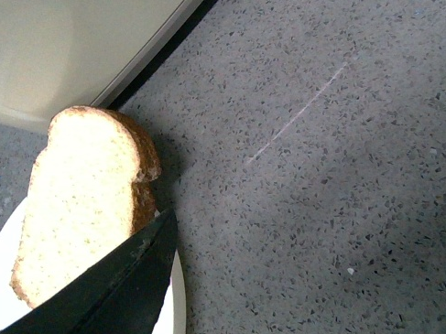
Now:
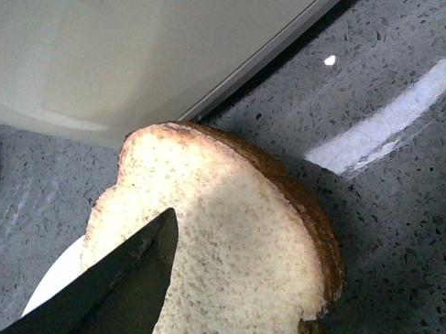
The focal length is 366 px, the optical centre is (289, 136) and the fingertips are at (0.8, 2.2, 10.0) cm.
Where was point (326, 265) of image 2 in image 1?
[142, 154]
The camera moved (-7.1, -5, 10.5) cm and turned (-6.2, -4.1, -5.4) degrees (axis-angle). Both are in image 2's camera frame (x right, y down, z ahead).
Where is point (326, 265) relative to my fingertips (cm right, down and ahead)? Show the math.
Match in image 1: (142, 154)
Lens distortion: small
With the camera's turn undone = (142, 154) rotated by (6.2, 4.1, 5.4) degrees = (172, 102)
Parallax in y = 102 - 265 = -163 px
Pixels from centre = 102 - 136 = -34 px
Depth = (focal length * move down - pixels from centre * move ahead) / parallax = (366 * (-5) - (-34) * 10.5) / (-163) = (-1830 - (-357)) / (-163) = -1473 / (-163) = 9.0 cm
Right of the camera = (x - centre x) * depth / focal length = (326 - 289) * 9.0 / 366 = 0.9 cm
Down from the camera = (y - centre y) * depth / focal length = (265 - 136) * 9.0 / 366 = 3.2 cm
From the fingertips = (right, down, depth) - fingertips = (0.9, 3.2, 9.0) - (0.8, 2.2, 10.0) = (0.1, 1.0, -1.0) cm
Would the fingertips close on that exact spot? yes
